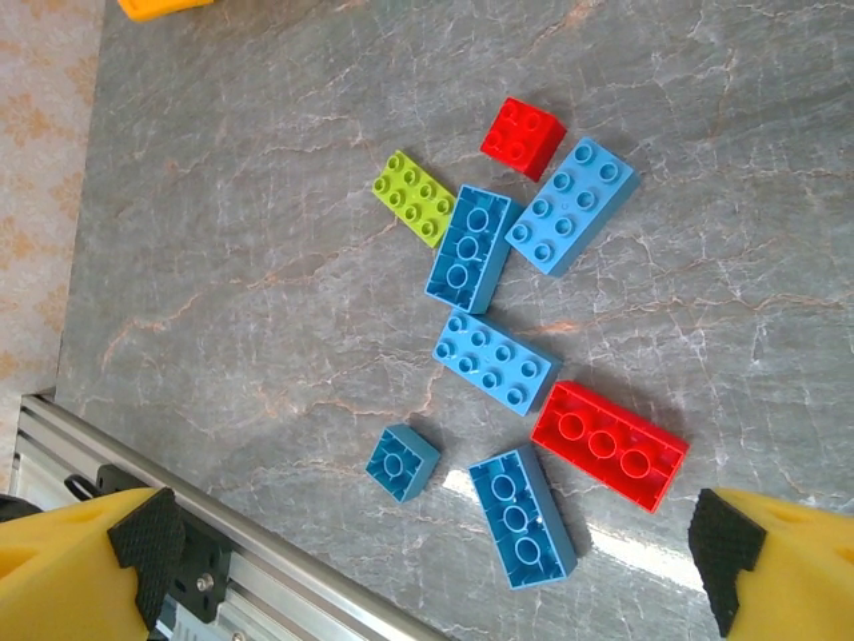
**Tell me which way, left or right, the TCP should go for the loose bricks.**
right

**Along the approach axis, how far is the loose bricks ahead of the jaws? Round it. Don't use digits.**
sixteen centimetres

